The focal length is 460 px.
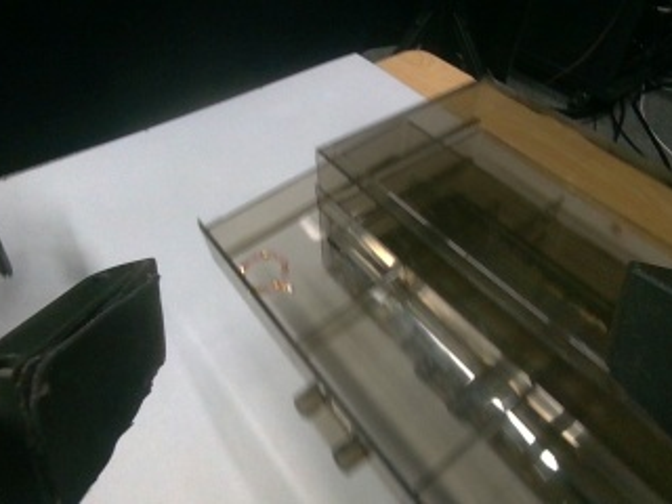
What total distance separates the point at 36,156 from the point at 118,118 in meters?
0.270

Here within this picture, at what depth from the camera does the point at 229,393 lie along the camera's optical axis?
0.264 m

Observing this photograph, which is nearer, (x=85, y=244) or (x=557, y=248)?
(x=557, y=248)

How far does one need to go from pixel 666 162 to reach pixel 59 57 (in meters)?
1.781

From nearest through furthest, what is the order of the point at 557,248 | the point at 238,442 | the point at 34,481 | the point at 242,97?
1. the point at 34,481
2. the point at 238,442
3. the point at 557,248
4. the point at 242,97

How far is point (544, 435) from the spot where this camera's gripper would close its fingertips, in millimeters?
171

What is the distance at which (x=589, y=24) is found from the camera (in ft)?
4.178

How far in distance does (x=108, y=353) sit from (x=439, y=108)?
256 millimetres

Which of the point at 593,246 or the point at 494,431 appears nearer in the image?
the point at 494,431

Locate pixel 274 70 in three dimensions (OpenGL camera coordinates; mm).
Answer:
(-223, 655, -1641)

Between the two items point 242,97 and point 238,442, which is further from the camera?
point 242,97

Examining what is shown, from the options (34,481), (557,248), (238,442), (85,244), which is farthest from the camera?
(85,244)

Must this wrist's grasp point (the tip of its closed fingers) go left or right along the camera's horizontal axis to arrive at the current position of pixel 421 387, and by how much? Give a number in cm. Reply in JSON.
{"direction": "right", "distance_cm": 4.0}

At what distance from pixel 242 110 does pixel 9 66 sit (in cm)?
114.9

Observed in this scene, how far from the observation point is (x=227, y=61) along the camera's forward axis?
152.9 centimetres

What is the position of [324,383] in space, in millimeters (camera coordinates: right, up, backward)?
(-4, -49, -169)

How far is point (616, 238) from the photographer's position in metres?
0.261

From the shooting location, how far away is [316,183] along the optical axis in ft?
0.811

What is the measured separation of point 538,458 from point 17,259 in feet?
1.205

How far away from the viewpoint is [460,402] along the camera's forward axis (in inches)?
9.96

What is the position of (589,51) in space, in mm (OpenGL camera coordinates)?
(733, 581, -1310)

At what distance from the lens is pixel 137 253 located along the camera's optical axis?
1.104 ft

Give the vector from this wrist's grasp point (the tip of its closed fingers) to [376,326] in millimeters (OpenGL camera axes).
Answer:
(17, -41, -179)

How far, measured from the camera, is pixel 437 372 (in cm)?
25.8

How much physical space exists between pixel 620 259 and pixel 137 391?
0.266 meters

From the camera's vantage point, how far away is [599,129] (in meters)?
1.488

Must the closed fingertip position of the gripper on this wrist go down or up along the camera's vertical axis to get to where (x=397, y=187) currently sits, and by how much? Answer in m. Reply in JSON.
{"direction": "up", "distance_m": 0.047}
